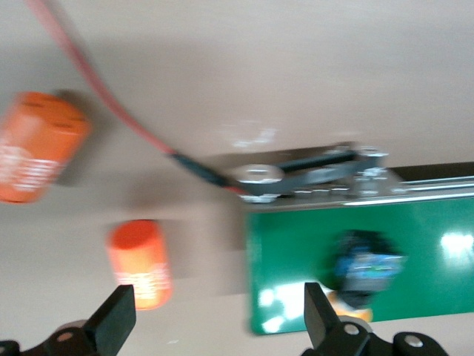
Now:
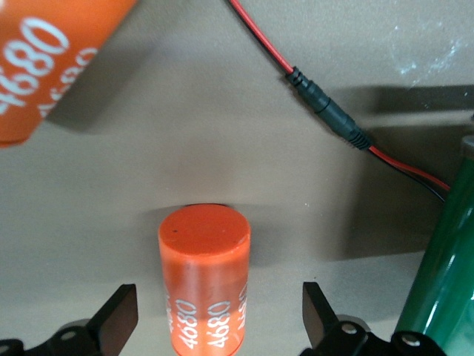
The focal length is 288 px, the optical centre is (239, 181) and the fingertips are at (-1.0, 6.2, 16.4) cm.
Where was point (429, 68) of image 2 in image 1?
[256, 143]
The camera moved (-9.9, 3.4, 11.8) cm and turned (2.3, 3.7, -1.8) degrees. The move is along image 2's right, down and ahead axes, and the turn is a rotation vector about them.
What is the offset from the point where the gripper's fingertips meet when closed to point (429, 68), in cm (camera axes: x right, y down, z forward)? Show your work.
Match in image 1: (256, 143)
Lens distortion: small
With the camera's turn undone = (256, 143) rotated by (-2.3, -3.7, 1.8) degrees = (238, 155)
Disparity in x = 238 - 429 = -191 px
Pixels from centre = 238 - 239 = -1 px
Depth = (focal length × move right - pixels from centre × move ahead) / disparity = (288 × (-9.9) - (-1) × 11.8) / (-191) = (-2851.2 - (-11.8)) / (-191) = -2839.4 / (-191) = 14.9 cm
Right of the camera ≈ 10.0 cm
Down from the camera ≈ -5.9 cm
From the fingertips = (right, down, depth) - fingertips = (10.0, -5.9, 14.9) - (-1.0, 6.2, 16.4) = (11.0, -12.1, -1.5) cm
Would the fingertips close on that exact spot? no
